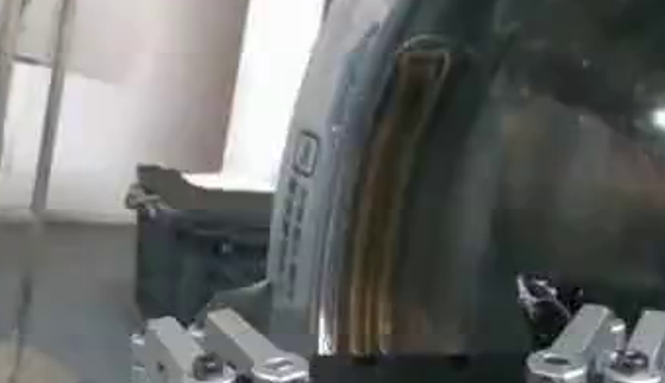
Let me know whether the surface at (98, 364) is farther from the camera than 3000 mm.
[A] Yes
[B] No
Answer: [B]
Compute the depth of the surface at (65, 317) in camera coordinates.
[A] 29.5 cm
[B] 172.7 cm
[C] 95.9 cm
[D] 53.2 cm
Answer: [B]
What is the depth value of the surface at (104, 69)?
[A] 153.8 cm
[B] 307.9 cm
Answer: [A]
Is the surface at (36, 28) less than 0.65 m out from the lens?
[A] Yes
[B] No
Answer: [B]
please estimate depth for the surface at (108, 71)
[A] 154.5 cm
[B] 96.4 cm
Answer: [A]
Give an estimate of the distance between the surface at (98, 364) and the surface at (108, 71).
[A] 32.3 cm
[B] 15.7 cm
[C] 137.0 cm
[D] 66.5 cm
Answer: [D]
